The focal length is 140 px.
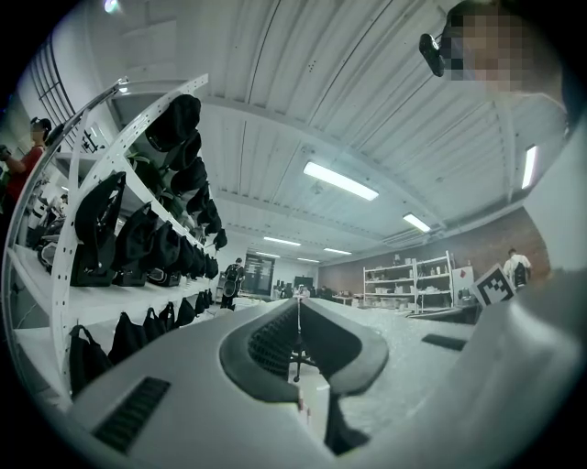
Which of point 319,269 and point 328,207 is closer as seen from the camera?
point 328,207

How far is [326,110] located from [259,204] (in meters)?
2.180

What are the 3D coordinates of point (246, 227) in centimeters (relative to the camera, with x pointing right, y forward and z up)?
(-160.1, 440.6, 13.8)

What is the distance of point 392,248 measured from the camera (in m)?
4.003

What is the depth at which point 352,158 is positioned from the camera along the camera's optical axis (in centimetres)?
150.1

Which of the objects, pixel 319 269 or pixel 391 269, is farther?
pixel 319 269

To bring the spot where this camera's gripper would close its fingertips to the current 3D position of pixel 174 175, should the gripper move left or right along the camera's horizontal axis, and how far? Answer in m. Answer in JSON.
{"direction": "left", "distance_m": 0.600}

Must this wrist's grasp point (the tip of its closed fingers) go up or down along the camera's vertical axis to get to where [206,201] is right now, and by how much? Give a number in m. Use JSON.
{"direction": "up", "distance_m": 0.262}

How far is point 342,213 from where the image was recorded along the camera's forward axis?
10.210 ft

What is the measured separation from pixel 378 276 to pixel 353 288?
0.993 meters

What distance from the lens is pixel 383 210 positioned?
2713mm

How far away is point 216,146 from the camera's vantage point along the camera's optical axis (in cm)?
166.0

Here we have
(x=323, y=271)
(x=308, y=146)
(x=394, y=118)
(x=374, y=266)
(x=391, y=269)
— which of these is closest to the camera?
(x=394, y=118)

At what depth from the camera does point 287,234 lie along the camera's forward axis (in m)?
4.669

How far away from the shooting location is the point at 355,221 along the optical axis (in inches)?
132.72

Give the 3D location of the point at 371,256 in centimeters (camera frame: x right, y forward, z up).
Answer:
(271.8, 448.8, -85.9)

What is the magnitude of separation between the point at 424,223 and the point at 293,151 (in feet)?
9.597

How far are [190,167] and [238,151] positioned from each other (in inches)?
59.23

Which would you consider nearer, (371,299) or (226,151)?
(226,151)

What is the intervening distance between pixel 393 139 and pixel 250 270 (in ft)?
16.654

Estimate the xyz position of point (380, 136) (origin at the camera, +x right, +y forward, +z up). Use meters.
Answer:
(1.023, 1.314, 1.143)

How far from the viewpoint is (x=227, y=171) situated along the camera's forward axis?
7.099 feet

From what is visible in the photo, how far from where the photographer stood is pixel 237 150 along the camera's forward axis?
1.752m

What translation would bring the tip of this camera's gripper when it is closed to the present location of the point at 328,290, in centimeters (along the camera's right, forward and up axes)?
(127.3, 481.3, -218.9)

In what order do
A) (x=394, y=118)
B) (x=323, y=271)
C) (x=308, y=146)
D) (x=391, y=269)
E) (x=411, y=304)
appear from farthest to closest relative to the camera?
(x=323, y=271) → (x=391, y=269) → (x=411, y=304) → (x=308, y=146) → (x=394, y=118)

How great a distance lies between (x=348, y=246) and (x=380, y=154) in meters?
3.840

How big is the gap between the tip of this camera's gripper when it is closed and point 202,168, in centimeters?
80.9
